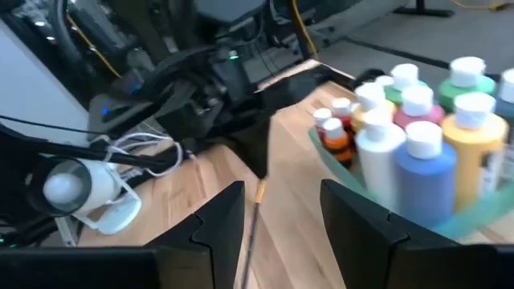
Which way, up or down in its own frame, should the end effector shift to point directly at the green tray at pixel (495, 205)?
To aim directly at the green tray at pixel (495, 205), the end effector must shift, in its own frame, down.
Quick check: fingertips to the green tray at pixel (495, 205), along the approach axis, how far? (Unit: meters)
Projected onto the approach axis, the distance from the fingertips to the green tray at pixel (495, 205) comes to 0.143 meters.
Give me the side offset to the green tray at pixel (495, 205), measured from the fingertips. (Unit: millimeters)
With respect to the gripper tips, the lateral displacement of the green tray at pixel (495, 205) is 240 millimeters right.
